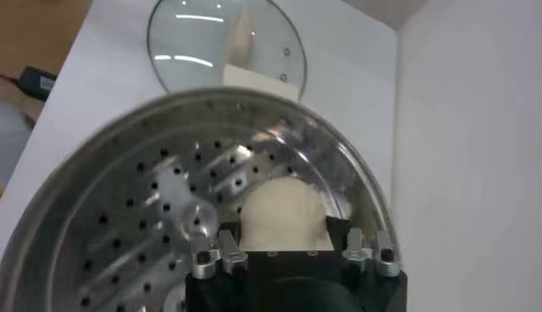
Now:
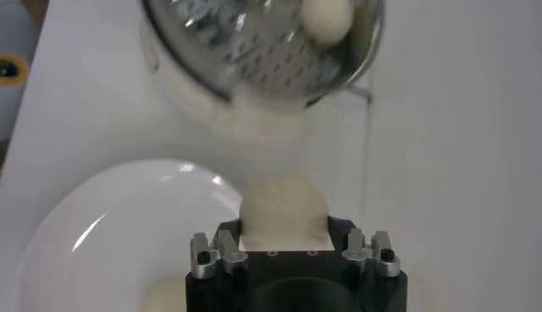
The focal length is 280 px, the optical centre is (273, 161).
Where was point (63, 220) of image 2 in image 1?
out of view
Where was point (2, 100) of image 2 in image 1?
out of view
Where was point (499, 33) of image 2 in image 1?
out of view
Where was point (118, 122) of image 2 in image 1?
out of view
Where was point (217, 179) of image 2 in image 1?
out of view
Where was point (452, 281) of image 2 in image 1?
out of view
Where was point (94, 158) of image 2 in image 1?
out of view
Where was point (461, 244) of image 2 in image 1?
out of view
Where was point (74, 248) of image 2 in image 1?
out of view
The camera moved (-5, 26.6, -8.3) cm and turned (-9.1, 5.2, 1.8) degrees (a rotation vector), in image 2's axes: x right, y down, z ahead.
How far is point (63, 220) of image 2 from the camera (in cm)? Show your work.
In image 1: out of view, so can't triangulate
Depth by eye ≈ 34.8 cm
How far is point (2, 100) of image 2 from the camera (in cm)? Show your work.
In image 1: out of view, so can't triangulate
Depth by eye ≈ 74.0 cm
